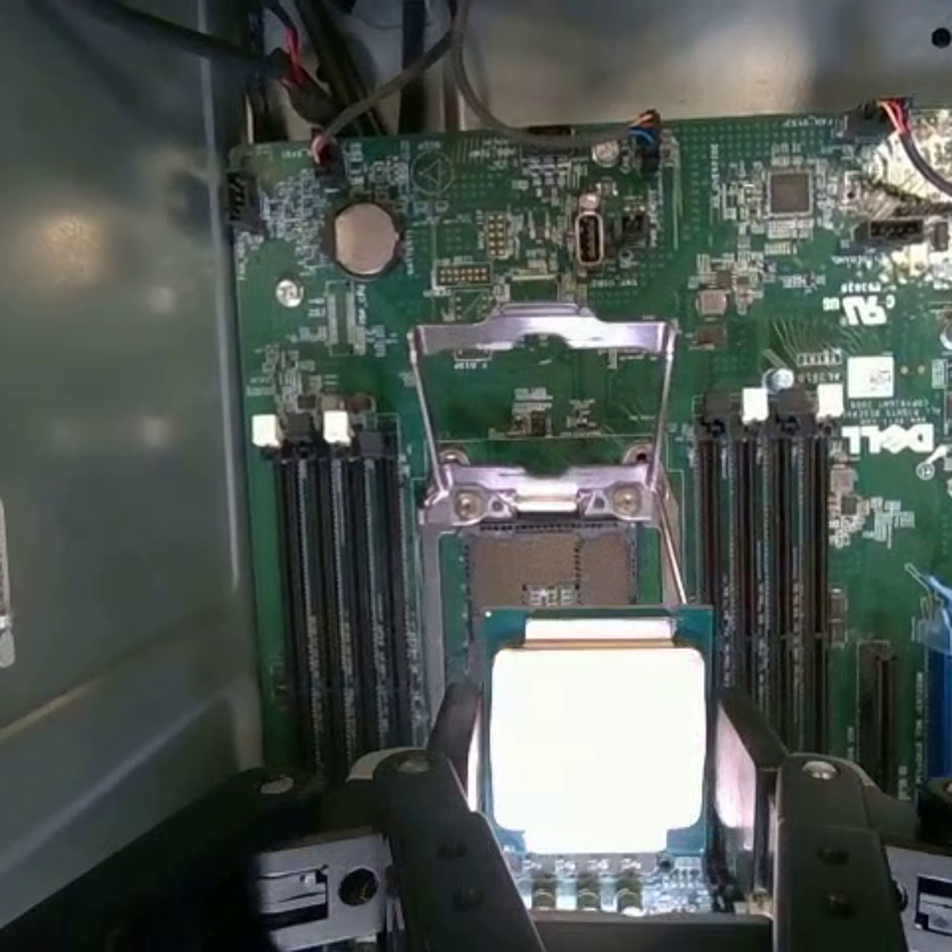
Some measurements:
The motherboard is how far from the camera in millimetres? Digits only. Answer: 225
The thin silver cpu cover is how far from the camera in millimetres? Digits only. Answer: 138
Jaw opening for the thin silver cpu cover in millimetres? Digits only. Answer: 38
